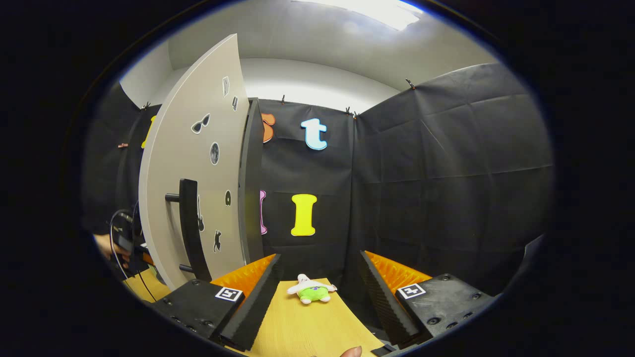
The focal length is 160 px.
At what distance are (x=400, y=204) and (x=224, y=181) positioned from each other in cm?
82.6

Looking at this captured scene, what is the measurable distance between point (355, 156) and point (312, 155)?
348 mm

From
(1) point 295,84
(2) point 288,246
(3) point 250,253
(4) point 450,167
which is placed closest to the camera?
(3) point 250,253

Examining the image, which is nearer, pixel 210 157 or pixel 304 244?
pixel 210 157

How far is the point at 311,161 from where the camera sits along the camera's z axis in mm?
1083

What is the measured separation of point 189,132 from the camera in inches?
5.57

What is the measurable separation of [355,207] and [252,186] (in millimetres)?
802

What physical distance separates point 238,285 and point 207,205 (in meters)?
0.184

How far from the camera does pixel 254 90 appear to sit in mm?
1030

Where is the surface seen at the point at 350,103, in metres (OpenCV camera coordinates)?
(0.308, -0.850, 1.313)

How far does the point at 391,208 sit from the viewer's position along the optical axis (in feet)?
2.765

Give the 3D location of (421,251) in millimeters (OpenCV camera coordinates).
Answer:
(512, 390, 600)

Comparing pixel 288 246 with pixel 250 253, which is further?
pixel 288 246

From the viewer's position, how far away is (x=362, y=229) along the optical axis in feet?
3.405

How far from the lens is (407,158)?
0.764m

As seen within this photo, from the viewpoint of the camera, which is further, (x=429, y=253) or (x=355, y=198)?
(x=355, y=198)

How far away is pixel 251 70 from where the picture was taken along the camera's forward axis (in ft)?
3.312

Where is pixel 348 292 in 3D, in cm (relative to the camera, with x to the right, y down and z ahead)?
(25.3, 106.7, 104.0)

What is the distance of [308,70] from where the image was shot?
127.1 cm

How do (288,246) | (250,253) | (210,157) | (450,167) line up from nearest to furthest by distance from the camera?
1. (210,157)
2. (250,253)
3. (450,167)
4. (288,246)

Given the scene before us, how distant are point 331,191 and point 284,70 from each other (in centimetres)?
137.3

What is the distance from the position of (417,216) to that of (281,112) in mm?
1130

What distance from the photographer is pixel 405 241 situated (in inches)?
27.99
